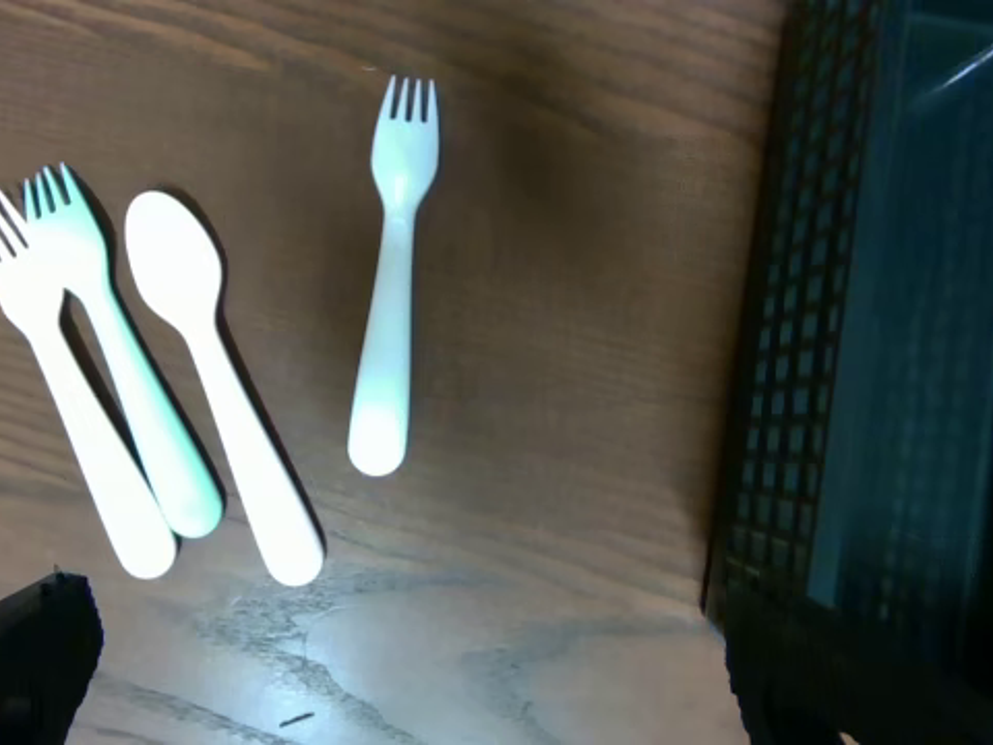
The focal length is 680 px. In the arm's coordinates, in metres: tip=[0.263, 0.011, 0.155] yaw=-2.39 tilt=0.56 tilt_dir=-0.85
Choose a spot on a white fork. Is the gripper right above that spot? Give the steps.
White fork: at (406, 141)
Spot straight below the gripper: (388, 504)
Offset right in the picture ~ 0.005 m
Offset up in the picture ~ 0.140 m
Picture right, in the arm's axes = (cos(yaw), sin(yaw)) = (cos(-2.39), sin(-2.39)) = (-0.731, -0.683)
Picture up, in the arm's axes = (-sin(yaw), cos(yaw)) = (0.683, -0.731)
Move = offset right * picture right + offset up * picture up = 0.005 * (-0.731, -0.683) + 0.140 * (0.683, -0.731) = (0.092, -0.106) m
New position = tip + move = (0.263, 0.011) + (0.092, -0.106) = (0.355, -0.095) m
Distance to move = sqrt(0.092**2 + (-0.106)**2) = 0.140 m
Lined up (within 0.02 m)? 0.140 >= 0.02, so no
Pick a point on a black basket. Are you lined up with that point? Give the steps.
Black basket: at (884, 530)
Spot straight below the gripper: (388, 504)
Offset right in the picture ~ 0.192 m
Offset up in the picture ~ -0.008 m
Picture right, in the arm's axes = (cos(yaw), sin(yaw)) = (cos(-2.39), sin(-2.39)) = (-0.731, -0.683)
Picture up, in the arm's axes = (-sin(yaw), cos(yaw)) = (0.683, -0.731)
Move = offset right * picture right + offset up * picture up = 0.192 * (-0.731, -0.683) + (-0.008) * (0.683, -0.731) = (-0.146, -0.125) m
New position = tip + move = (0.263, 0.011) + (-0.146, -0.125) = (0.117, -0.114) m
Distance to move = sqrt((-0.146)**2 + (-0.125)**2) = 0.192 m
Lined up (within 0.02 m)? 0.192 >= 0.02, so no
